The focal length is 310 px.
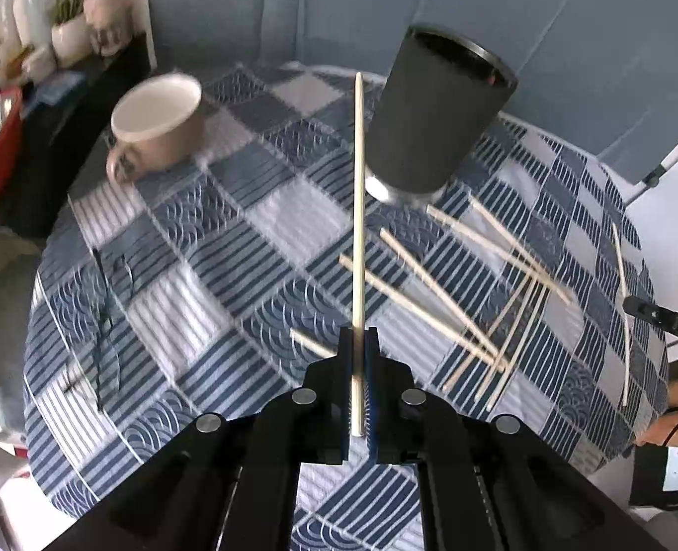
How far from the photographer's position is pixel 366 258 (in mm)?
284

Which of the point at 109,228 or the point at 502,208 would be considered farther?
the point at 502,208

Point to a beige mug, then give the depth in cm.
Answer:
(157, 121), 25.2 cm

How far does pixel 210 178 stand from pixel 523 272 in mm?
366

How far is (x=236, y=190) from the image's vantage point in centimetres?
28.4

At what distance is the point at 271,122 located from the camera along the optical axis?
32.9 cm

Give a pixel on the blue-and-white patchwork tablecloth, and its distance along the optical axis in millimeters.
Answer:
[197, 255], 251 millimeters

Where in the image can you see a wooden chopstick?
(357, 215)

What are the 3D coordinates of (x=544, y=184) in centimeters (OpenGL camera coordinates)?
(33.6, 14.7, -40.3)

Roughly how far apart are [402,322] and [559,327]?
8.52 inches

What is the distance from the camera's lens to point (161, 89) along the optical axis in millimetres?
242

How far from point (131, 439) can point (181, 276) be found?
14.9 cm

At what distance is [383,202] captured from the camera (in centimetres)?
31.3

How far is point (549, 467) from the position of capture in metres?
0.048

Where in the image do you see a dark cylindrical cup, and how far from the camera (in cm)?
(438,111), 21.1 cm

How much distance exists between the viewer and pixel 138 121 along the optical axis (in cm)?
23.8

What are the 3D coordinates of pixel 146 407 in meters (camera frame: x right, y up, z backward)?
(-0.155, -0.107, -0.193)

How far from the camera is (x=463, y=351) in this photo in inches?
10.46

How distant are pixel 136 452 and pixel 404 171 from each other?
1.158ft

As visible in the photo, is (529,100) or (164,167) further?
(529,100)

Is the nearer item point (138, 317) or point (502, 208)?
point (138, 317)
